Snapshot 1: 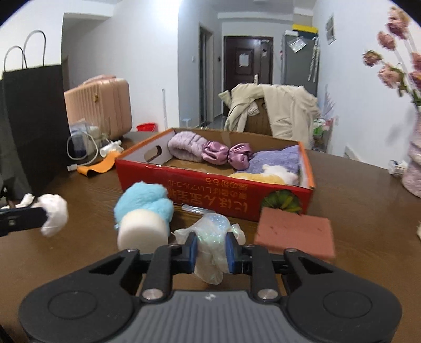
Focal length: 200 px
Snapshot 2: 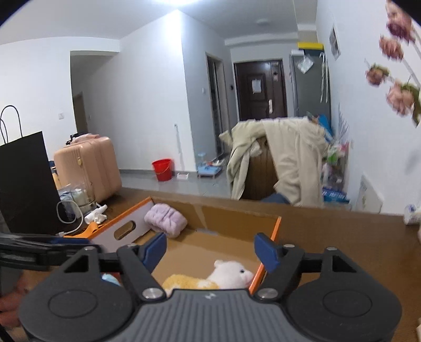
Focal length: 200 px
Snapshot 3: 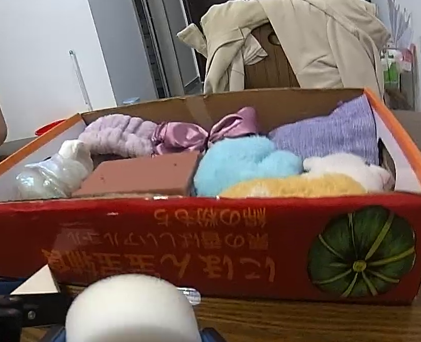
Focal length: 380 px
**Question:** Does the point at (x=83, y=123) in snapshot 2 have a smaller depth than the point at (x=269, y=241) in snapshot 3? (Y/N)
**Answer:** N

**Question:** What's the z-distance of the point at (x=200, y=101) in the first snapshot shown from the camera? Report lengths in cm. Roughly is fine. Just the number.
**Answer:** 353

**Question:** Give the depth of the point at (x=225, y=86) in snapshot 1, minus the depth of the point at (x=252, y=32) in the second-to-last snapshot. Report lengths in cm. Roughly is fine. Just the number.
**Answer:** 124

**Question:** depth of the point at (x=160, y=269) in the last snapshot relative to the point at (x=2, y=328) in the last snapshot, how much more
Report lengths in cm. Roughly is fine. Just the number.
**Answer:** 8

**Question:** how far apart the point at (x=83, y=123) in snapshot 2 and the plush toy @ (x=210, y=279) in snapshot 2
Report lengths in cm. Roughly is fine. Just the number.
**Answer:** 489

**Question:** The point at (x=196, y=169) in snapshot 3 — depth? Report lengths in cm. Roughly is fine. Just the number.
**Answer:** 32

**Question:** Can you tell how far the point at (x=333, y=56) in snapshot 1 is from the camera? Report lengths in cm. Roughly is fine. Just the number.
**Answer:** 141

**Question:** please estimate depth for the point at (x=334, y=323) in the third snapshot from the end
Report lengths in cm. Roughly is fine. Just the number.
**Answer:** 4

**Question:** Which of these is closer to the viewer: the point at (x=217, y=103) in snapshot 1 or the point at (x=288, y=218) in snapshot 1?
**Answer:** point at (x=288, y=218) in snapshot 1

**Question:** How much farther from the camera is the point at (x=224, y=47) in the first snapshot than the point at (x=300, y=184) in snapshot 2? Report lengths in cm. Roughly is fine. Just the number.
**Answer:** 289

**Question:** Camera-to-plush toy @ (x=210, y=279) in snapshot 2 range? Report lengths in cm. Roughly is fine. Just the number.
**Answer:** 26

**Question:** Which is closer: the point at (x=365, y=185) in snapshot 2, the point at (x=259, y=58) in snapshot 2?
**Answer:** point at (x=365, y=185) in snapshot 2

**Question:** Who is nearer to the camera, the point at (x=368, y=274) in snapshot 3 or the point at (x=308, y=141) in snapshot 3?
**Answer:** point at (x=368, y=274) in snapshot 3

